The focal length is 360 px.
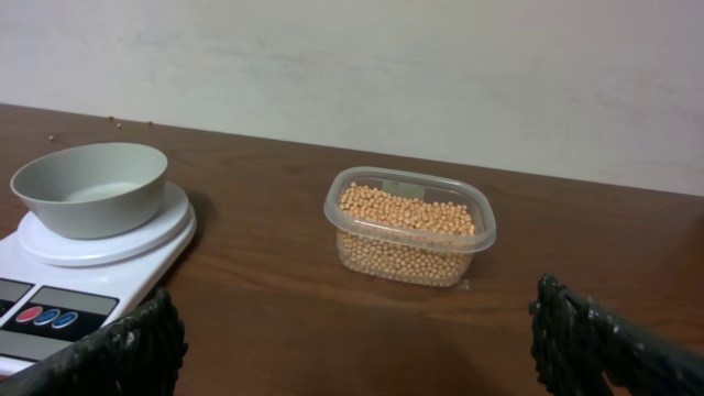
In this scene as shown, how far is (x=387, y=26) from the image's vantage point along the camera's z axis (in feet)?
1.704

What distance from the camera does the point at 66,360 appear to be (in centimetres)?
6.4

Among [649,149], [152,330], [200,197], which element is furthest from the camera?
[649,149]

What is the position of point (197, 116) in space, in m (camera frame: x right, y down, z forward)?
(-0.267, -0.142, 0.628)

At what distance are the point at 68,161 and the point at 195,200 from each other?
0.135 metres

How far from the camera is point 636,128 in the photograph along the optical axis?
544mm

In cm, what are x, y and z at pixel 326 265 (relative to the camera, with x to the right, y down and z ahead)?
(-2.3, 7.1, 36.5)

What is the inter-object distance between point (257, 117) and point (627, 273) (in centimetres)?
56.3

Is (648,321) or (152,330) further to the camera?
(648,321)

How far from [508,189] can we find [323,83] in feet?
1.094

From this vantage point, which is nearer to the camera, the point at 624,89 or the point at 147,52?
the point at 624,89

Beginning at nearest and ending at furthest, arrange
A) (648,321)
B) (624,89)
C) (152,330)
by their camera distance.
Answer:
1. (152,330)
2. (648,321)
3. (624,89)

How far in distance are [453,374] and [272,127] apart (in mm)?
484

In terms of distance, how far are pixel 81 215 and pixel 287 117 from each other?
0.375 meters

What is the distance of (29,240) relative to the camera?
0.307 metres

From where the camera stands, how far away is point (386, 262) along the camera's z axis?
13.23 inches

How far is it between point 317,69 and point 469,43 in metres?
0.230

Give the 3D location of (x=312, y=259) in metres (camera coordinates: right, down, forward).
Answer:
(-0.037, 0.065, 0.373)

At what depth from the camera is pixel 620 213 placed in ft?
1.670

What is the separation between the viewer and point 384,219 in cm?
34.8

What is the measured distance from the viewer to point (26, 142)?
543 mm

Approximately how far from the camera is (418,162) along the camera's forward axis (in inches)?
23.60
